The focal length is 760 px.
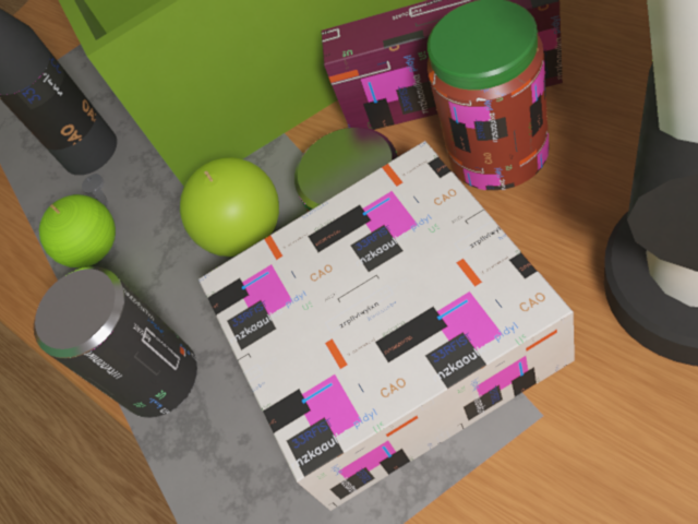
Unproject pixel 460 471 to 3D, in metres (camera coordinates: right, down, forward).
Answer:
(0.072, 0.134, 0.490)

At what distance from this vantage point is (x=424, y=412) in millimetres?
452

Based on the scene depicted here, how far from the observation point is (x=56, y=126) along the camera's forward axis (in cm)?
66.5

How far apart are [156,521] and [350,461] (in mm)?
976

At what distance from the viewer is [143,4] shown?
0.733 m

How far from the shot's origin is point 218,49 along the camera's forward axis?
1.917ft

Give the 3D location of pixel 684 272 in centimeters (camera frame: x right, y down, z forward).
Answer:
(19.3, 0.6, 44.6)

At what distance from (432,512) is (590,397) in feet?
0.410

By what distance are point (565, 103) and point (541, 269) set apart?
15.4 centimetres

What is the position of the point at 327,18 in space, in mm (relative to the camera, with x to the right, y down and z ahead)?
(-17, -198, 615)

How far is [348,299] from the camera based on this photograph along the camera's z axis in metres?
0.490

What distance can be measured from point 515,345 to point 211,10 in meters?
0.327

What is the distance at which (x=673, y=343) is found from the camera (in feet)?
1.536

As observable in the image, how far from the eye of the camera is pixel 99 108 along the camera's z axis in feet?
2.513

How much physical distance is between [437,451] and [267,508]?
12.1cm

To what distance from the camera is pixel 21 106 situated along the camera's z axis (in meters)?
0.639

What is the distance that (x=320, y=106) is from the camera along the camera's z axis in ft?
2.228

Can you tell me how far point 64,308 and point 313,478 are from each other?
0.194 m
